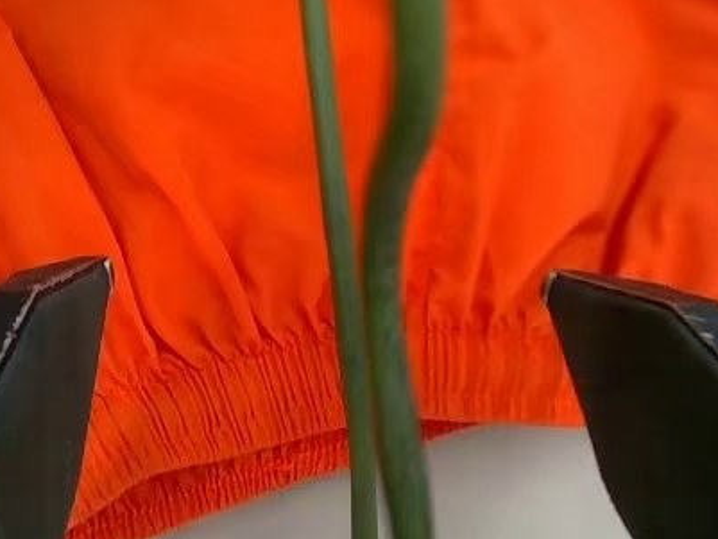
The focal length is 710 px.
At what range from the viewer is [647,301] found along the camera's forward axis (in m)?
0.082

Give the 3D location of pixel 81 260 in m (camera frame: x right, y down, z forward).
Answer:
(-0.039, -0.001, 0.097)

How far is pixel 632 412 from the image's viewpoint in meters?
0.084

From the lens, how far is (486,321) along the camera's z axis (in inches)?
7.01

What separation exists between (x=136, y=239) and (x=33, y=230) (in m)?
0.025

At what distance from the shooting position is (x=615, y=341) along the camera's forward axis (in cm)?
8.8

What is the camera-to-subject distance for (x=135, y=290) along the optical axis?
0.572 feet

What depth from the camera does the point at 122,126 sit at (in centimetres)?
17.4

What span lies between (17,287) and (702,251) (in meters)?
0.166

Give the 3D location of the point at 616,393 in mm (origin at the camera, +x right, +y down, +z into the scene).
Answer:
(30, 15, 88)

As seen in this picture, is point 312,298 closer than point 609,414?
No

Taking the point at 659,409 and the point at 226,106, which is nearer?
the point at 659,409

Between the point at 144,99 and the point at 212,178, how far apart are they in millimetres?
27

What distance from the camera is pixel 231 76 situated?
0.179 m

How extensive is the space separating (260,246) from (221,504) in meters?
0.067

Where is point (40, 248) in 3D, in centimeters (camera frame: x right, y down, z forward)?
(-7.9, -0.5, 16.7)

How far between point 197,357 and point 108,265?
0.268 feet

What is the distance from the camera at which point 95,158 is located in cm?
17.6

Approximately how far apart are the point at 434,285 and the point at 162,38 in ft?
0.312

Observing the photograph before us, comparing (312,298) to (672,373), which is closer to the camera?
(672,373)

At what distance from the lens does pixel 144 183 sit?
175 mm
